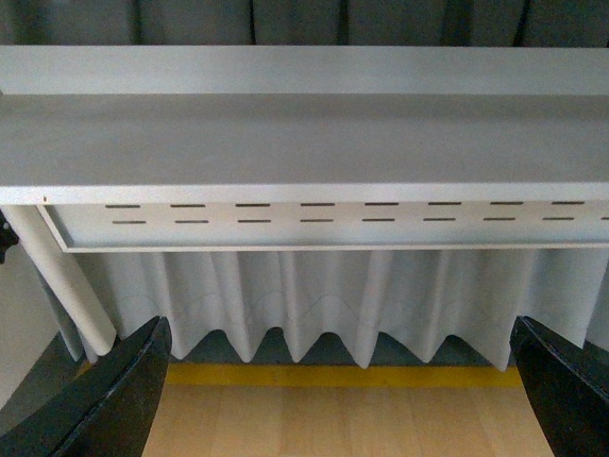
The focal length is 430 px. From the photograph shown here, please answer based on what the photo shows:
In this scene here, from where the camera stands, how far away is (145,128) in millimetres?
470

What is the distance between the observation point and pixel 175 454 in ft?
2.26

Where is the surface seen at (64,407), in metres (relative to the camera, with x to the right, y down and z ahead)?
(-0.040, 0.030, 0.068)

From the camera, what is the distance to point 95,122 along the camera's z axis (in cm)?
48.3

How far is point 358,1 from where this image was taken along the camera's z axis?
53.0cm

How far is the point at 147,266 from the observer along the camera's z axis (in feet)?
2.39

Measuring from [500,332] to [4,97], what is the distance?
0.82 meters

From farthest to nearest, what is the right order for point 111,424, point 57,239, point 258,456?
point 258,456 > point 57,239 > point 111,424

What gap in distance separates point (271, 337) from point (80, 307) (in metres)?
0.36

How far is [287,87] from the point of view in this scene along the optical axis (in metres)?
0.55

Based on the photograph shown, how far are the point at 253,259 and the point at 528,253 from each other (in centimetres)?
48.5

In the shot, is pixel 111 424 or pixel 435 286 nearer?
pixel 111 424

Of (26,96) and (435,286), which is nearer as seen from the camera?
(26,96)

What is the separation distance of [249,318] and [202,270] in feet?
0.41

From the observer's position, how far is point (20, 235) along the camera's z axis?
1.711 feet

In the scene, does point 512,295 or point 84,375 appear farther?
point 512,295

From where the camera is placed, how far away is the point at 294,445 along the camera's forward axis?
696mm

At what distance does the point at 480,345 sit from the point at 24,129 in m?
0.76

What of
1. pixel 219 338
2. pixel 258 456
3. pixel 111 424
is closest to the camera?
pixel 111 424

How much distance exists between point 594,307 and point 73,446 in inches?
33.16

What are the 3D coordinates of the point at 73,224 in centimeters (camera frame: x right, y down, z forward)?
(-28.1, -0.5, 50.9)

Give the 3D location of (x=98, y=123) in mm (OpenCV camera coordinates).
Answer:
(-237, -120, 480)

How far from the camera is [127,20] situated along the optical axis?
1.715ft
